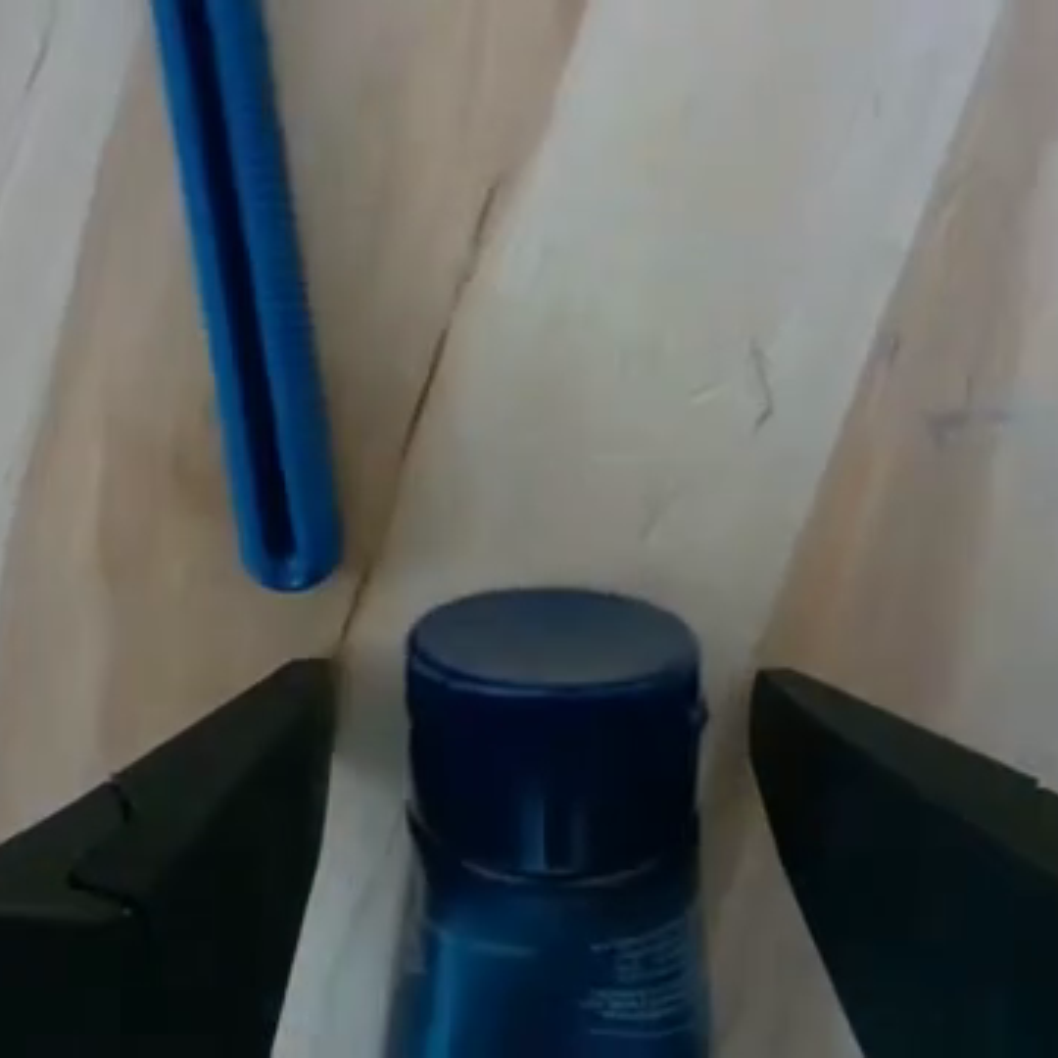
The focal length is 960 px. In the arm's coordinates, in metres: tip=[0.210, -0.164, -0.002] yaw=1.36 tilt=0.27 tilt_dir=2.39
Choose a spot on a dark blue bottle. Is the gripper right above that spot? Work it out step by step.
Dark blue bottle: pixel (556, 794)
Spot straight below the gripper: (546, 704)
Offset right in the image ~ -0.005 m
Offset up in the image ~ -0.001 m
Image right, in the arm's axes = (cos(yaw), sin(yaw)) = (cos(1.36), sin(1.36)) = (0.209, 0.978)
Image up, in the arm's axes = (-sin(yaw), cos(yaw)) = (-0.978, 0.209)
Move = offset right * image right + offset up * image up = -0.005 * (0.209, 0.978) + (-0.001) * (-0.978, 0.209) = (0.000, -0.005) m
New position = tip + move = (0.210, -0.164) + (0.000, -0.005) = (0.210, -0.169) m
Length of the move = sqrt(0.000**2 + (-0.005)**2) = 0.005 m
Lined up (within 0.02 m)? 0.005 < 0.02, so yes
